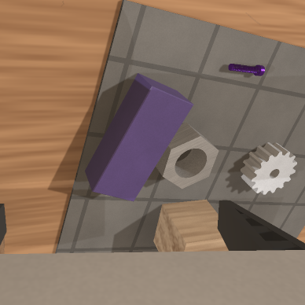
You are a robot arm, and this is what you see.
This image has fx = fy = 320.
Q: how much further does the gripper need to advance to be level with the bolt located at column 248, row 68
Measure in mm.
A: About 122 mm.
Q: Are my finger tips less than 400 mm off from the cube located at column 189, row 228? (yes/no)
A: Yes.
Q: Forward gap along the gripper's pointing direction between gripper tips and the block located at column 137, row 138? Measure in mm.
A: That'd be 90 mm.
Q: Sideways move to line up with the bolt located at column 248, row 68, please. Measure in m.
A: Something like 0.095 m right.
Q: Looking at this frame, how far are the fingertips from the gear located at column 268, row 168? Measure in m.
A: About 0.196 m from the gear located at column 268, row 168.
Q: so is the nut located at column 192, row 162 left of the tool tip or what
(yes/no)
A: No.
